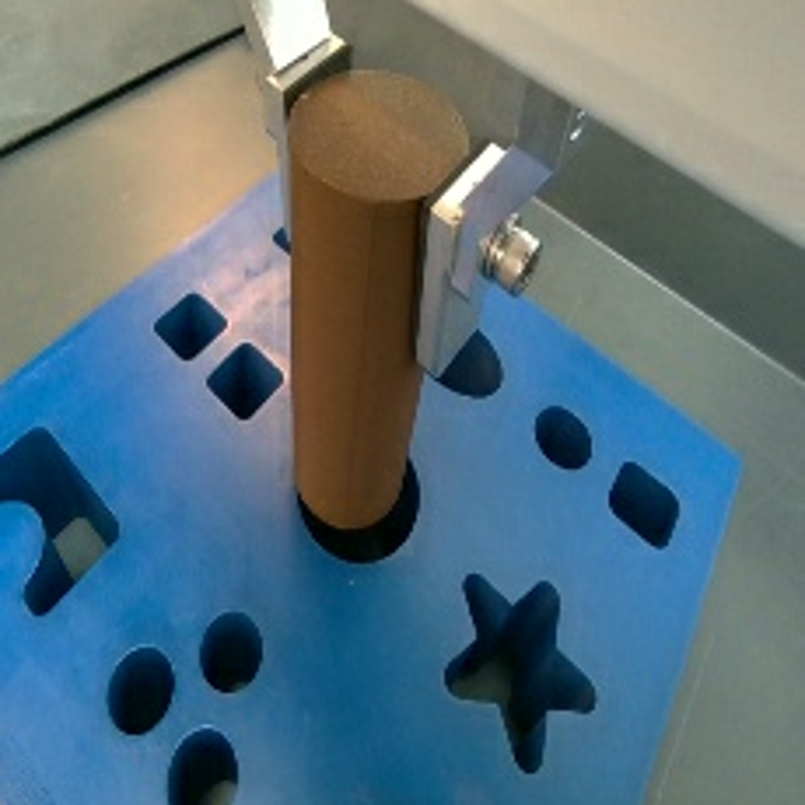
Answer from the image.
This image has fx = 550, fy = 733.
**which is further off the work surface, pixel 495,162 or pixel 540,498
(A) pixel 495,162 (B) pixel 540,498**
A

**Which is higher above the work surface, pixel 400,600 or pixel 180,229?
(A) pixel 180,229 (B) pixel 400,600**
B

